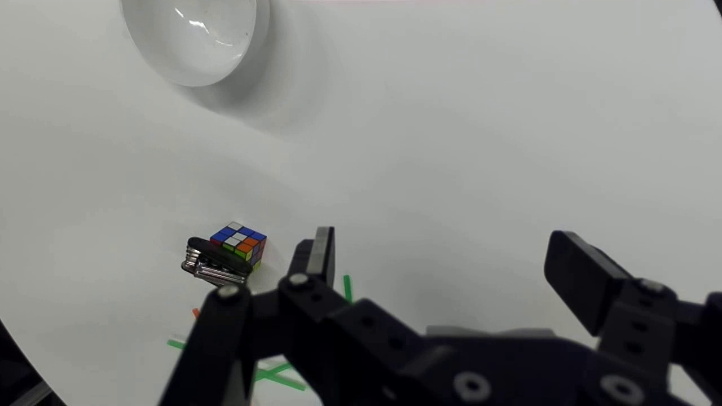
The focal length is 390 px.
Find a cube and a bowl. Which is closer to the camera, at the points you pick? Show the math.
Cube: pixel (241, 240), depth ≈ 50.3 cm
Bowl: pixel (196, 35), depth ≈ 44.6 cm
Compare the depths: 44.6 < 50.3
Closer to the camera: bowl
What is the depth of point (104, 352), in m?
0.724
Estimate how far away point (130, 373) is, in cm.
72.4
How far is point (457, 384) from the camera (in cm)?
7.0
